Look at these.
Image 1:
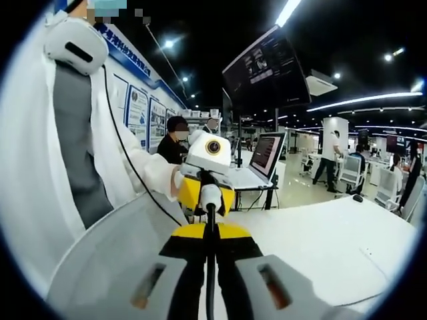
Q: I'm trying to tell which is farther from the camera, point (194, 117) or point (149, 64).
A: Point (194, 117) is the farther one.
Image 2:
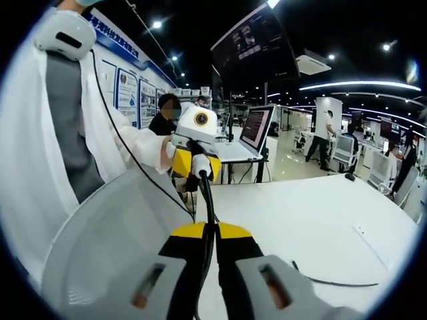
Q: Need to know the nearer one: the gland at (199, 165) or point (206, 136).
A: The gland at (199, 165) is closer to the camera.
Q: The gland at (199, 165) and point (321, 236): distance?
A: Somewhere around 45 cm.
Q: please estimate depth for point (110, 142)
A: It's 27 cm away.
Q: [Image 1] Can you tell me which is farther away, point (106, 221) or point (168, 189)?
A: Point (168, 189) is the more distant one.
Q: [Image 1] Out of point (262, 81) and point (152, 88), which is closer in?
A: Point (262, 81) is closest.
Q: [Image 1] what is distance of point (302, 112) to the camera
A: Approximately 459 cm.
